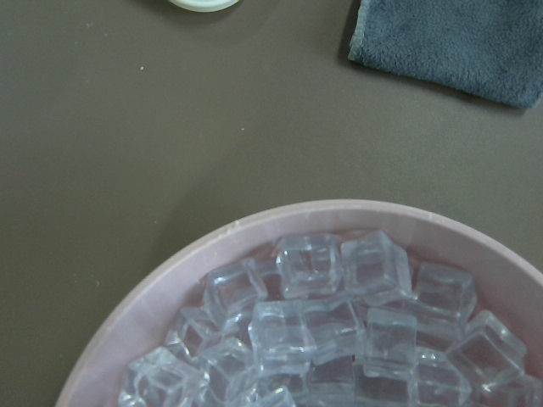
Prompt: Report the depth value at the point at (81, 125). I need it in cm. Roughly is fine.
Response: 24 centimeters.

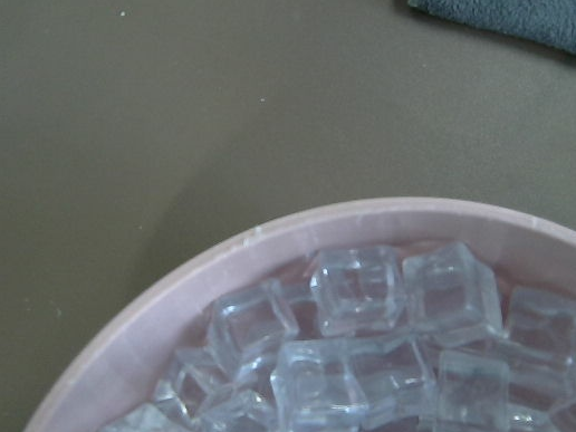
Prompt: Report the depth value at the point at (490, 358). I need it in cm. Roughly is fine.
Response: 15 centimeters.

